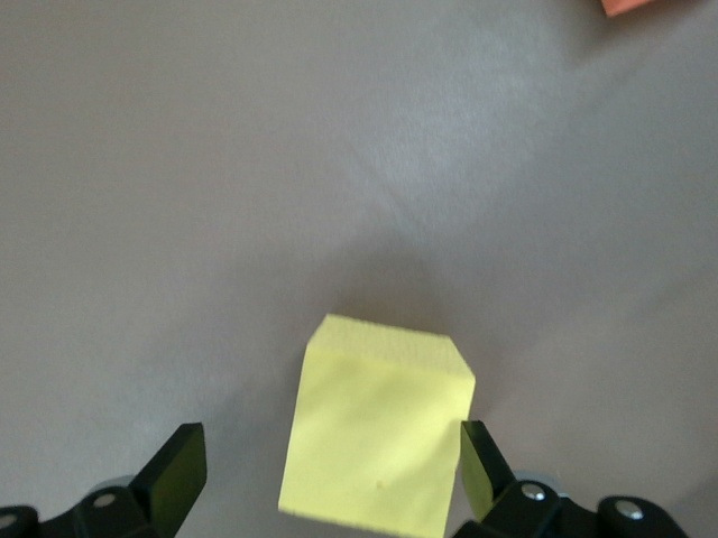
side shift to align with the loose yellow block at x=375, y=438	Right 1.5cm
